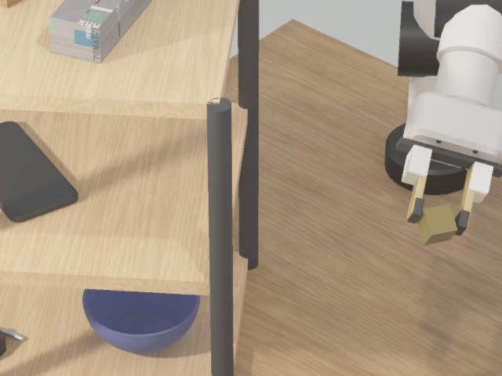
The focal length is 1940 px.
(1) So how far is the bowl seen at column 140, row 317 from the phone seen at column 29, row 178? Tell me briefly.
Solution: Roughly 0.22 m in a straight line.
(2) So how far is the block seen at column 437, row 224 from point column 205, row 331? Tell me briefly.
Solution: Roughly 0.35 m in a straight line.
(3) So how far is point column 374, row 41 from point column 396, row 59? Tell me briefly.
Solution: Roughly 0.07 m in a straight line.
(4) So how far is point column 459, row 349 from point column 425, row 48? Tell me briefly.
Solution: Roughly 0.33 m in a straight line.
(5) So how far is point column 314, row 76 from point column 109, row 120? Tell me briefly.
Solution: Roughly 0.49 m in a straight line.
